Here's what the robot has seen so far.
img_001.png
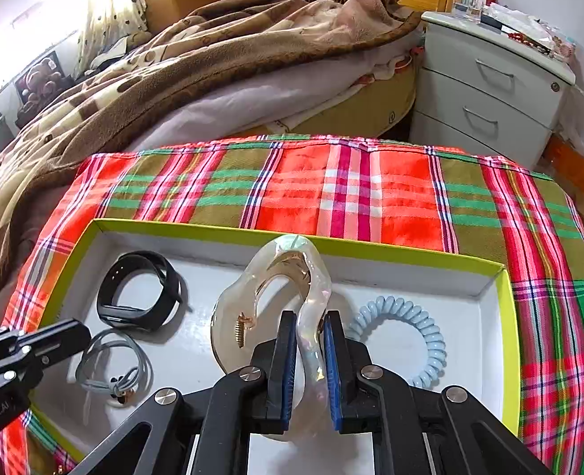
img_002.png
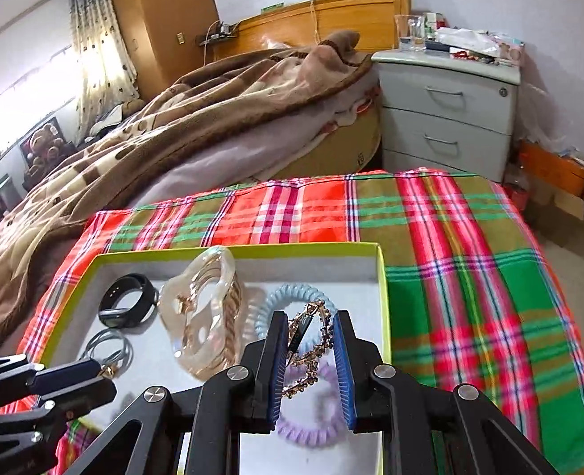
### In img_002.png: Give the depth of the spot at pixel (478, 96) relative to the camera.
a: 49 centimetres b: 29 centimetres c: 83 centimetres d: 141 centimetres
a

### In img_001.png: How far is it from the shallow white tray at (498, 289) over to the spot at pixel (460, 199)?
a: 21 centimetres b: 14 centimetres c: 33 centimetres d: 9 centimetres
d

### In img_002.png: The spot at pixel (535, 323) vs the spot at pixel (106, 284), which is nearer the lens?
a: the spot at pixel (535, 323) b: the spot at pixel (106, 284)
a

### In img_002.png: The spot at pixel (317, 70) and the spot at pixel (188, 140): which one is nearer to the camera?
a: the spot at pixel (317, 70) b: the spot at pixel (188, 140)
b

